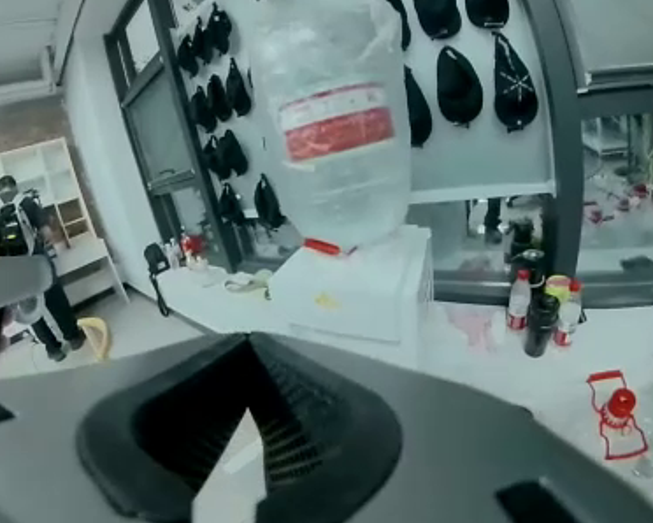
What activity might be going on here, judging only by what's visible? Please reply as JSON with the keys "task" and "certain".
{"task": "possibly handling something on or near the white counter", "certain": false}
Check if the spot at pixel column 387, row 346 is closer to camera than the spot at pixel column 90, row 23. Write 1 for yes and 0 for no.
1
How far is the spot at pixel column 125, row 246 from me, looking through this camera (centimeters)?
208 cm.
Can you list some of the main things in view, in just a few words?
Large clear plastic container, black caps, bottles, white box, shelves, person
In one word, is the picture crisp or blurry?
Blurry
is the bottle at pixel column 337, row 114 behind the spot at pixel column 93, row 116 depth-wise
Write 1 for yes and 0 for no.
0
